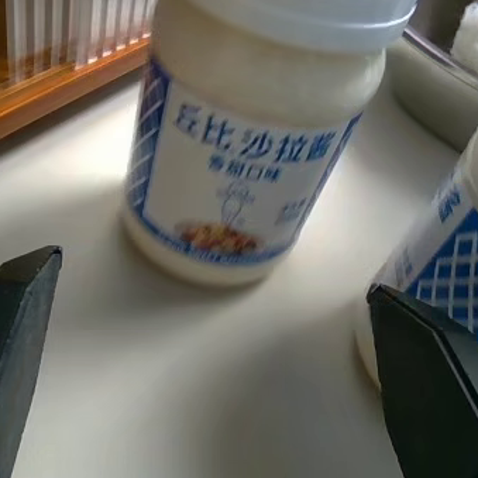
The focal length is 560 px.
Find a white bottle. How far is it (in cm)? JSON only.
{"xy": [285, 0], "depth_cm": 10.7}
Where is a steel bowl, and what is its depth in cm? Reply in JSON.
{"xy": [444, 95], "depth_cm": 23.5}
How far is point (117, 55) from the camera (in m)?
0.218
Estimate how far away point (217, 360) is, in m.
0.147
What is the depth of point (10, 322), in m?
0.078
